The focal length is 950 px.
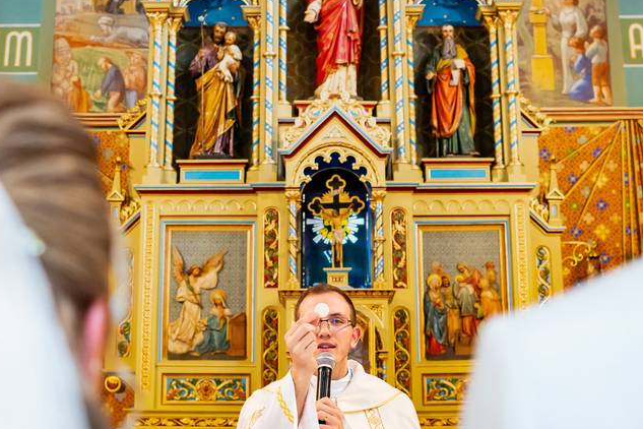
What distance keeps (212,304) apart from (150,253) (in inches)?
26.5

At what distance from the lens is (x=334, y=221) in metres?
8.13

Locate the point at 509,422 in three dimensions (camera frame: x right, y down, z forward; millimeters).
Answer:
(194, 215, 978)

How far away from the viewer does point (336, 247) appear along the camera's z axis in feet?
26.3

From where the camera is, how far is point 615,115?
8923mm

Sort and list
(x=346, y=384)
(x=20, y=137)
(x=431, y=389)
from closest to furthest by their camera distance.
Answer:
(x=20, y=137)
(x=346, y=384)
(x=431, y=389)

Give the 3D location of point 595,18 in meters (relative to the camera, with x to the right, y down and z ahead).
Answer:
(2.68, -1.91, 9.27)

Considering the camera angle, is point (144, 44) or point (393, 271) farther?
point (144, 44)

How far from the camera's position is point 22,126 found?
3.99 ft

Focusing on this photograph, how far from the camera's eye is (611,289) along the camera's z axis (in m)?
1.04

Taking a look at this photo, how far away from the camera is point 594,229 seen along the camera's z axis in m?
8.67

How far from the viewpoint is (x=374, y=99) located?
8.78 meters

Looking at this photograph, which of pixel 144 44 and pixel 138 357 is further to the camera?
pixel 144 44

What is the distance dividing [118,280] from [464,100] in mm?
7441

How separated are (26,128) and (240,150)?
741 centimetres

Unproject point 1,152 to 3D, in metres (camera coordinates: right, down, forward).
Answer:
(-0.41, -0.08, 1.21)

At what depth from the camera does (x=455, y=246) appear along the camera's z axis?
8.09 meters

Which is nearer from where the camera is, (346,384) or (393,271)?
(346,384)

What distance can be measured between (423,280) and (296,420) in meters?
3.85

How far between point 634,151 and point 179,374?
462cm

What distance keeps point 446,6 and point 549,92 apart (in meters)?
1.28

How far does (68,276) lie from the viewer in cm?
120

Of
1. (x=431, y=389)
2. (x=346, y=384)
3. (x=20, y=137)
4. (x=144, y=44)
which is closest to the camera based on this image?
(x=20, y=137)
